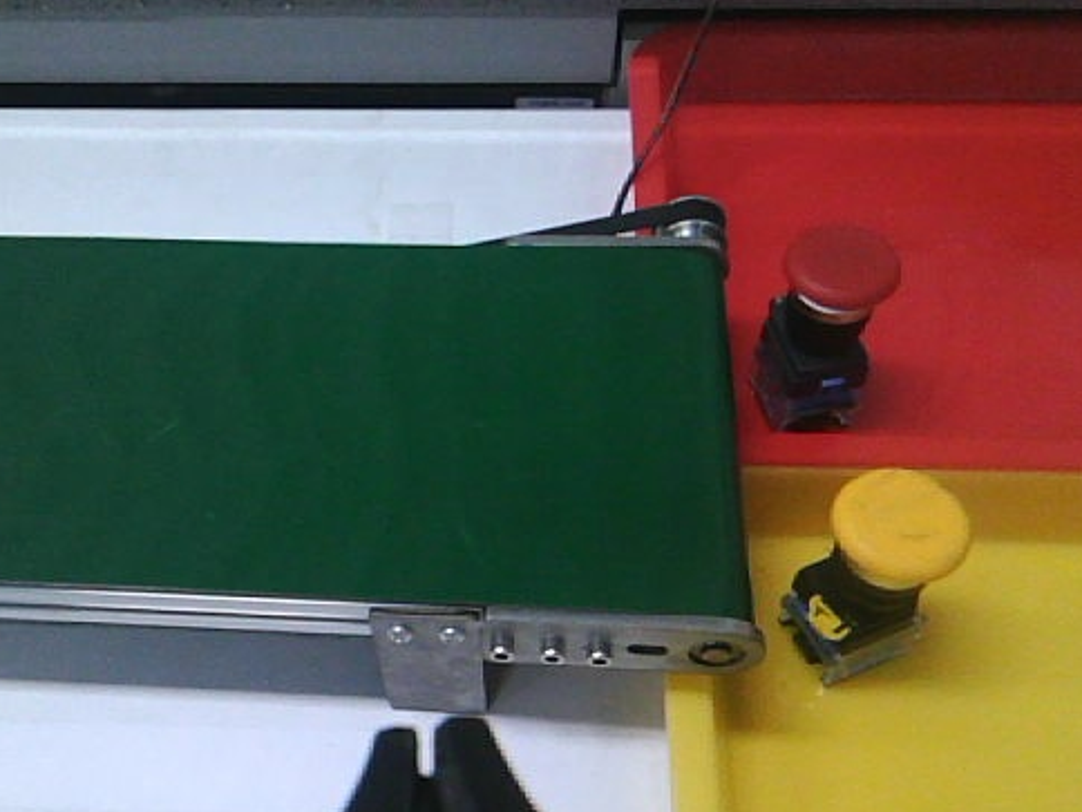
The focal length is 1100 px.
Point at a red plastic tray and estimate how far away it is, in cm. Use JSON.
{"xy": [973, 137], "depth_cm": 51.8}
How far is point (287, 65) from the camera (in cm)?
55.2
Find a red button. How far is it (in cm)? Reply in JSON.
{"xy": [843, 267], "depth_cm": 37.4}
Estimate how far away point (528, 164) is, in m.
0.530
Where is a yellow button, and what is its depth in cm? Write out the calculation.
Pixel: (899, 524)
Edge pixels: (872, 470), (927, 580)
Apparent size = sqrt((927 - 872)^2 + (580 - 470)^2) = 123 px
Real size: about 3.6 cm
Distance from the camera = focal length * real size / apparent size = 1100 * 3.6 / 123 = 32.2 cm
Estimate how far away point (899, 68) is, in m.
0.520
